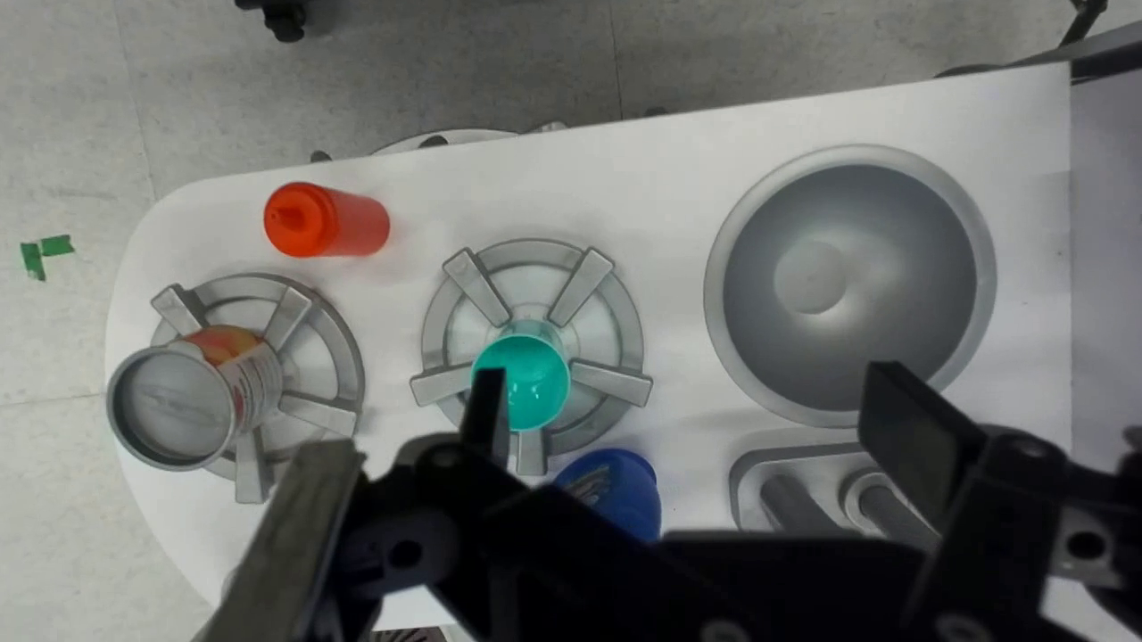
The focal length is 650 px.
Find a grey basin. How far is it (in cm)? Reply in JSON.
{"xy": [850, 270], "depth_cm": 40.7}
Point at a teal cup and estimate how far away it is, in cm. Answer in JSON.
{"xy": [525, 350], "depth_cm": 35.1}
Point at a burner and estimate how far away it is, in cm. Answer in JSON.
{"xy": [533, 277], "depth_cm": 38.2}
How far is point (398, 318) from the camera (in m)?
0.395
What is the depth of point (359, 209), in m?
0.338
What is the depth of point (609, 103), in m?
0.831
